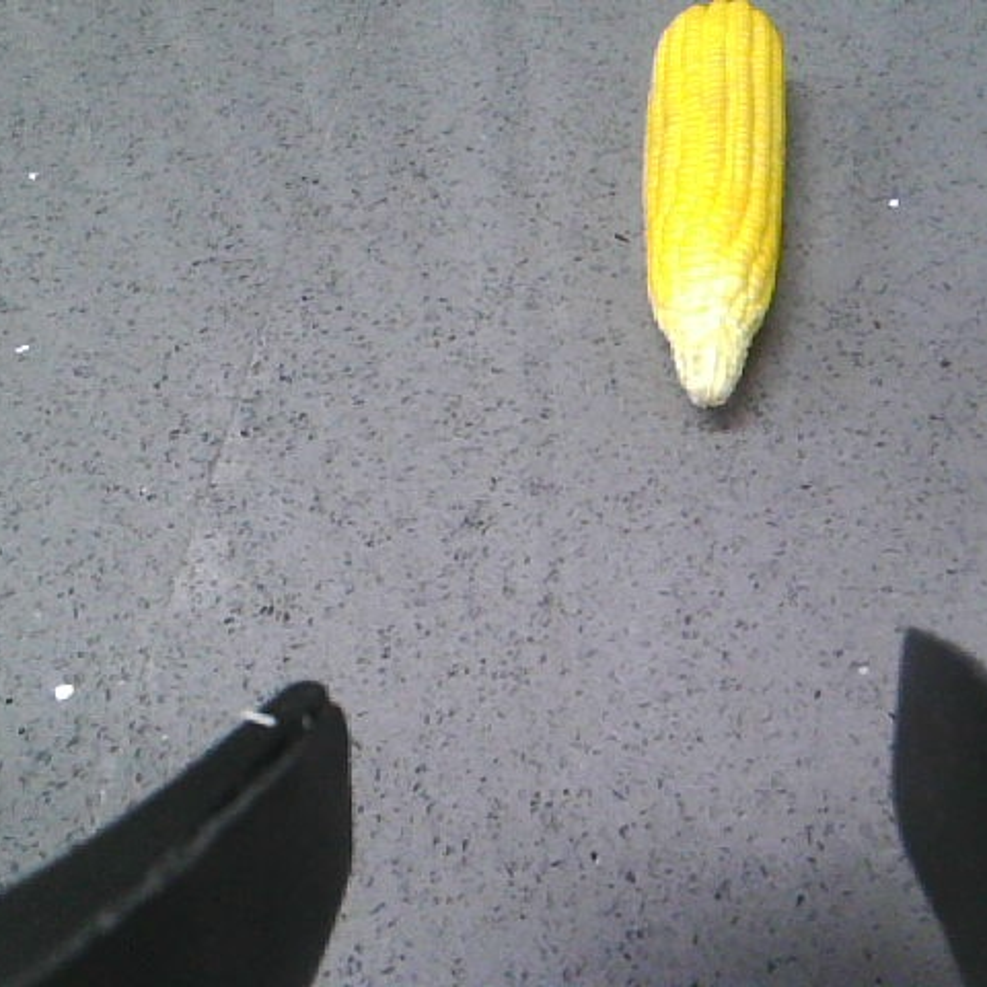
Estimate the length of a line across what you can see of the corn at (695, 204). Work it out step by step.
Actual span ≈ 4.7 cm
Edge pixels: (644, 204), (784, 204)
Span in the image = 784 − 644 = 140 px
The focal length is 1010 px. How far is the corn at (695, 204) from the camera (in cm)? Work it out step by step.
Distance from the camera = focal length × actual span / span in the image = 1010 × 4.7 / 140 = 33.9 cm
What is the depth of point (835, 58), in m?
0.442
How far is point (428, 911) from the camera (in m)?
0.249
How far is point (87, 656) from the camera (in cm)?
28.5
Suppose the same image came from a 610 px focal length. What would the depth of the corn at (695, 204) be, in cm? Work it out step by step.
Distance from the camera = focal length × actual span / span in the image = 610 × 4.7 / 140 = 20.5 cm
